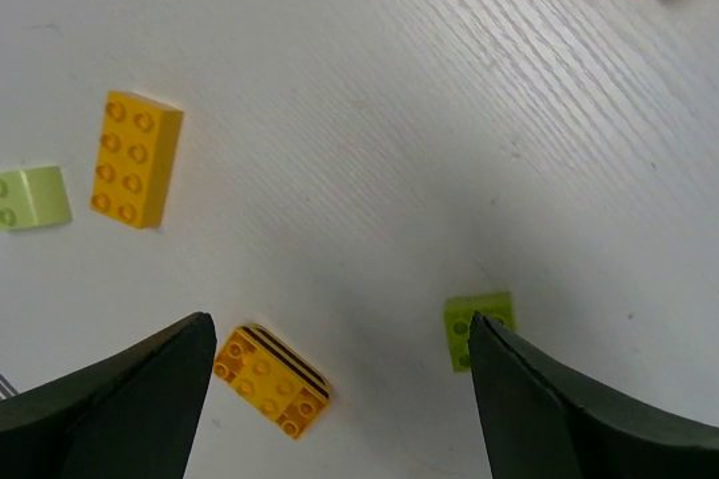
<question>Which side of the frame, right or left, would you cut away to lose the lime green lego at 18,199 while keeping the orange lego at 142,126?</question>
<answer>Left.</answer>
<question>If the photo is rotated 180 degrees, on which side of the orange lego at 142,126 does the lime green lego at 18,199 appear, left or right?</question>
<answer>Right.</answer>
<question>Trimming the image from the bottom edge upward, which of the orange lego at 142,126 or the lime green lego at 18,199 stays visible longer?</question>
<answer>The orange lego.</answer>
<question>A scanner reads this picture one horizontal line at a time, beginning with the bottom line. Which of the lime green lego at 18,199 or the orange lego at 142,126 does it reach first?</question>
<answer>The lime green lego.</answer>
